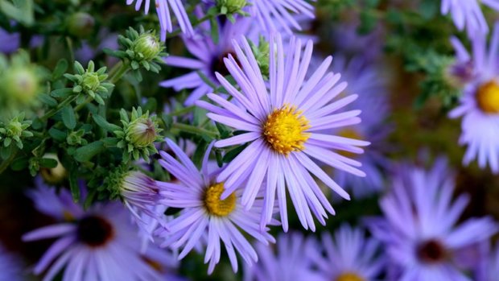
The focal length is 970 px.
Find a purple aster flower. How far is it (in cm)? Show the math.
Position in the image: (284, 130)
Opposite edges: (271, 39), (305, 227)
Apparent size = sqrt((305 - 271)**2 + (227 - 39)**2) = 191 px
Actual size ~ 3.6 cm
Depth = focal length * actual size / apparent size = 970 * 3.6 / 191 = 18.3 cm
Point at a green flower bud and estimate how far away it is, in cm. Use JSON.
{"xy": [21, 84], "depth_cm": 14.1}
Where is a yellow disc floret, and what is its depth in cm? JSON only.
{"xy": [286, 130], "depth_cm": 18.4}
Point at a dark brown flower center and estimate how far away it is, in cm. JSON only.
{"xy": [95, 231], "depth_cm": 23.0}
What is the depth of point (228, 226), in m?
0.187
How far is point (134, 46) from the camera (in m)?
0.179
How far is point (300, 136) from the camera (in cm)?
18.8
